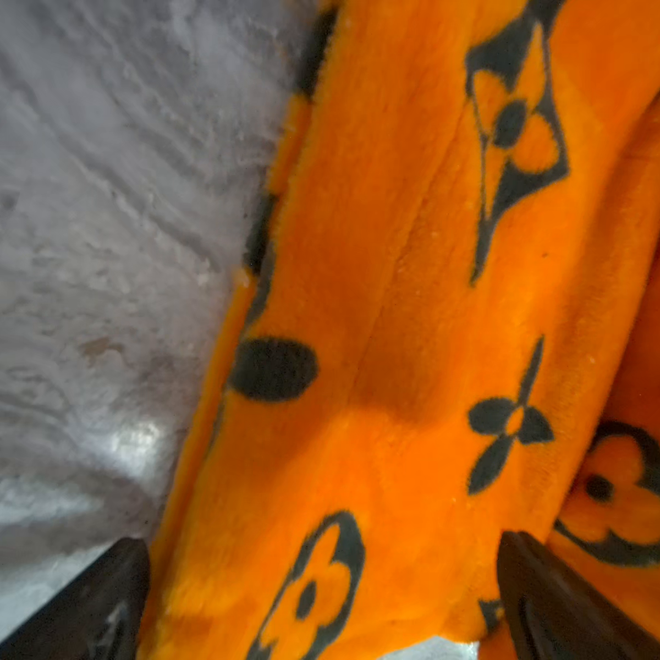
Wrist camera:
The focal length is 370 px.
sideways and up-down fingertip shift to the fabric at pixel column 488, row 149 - right: 4.4 cm and up: 8.4 cm
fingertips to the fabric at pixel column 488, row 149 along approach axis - 4.8 cm
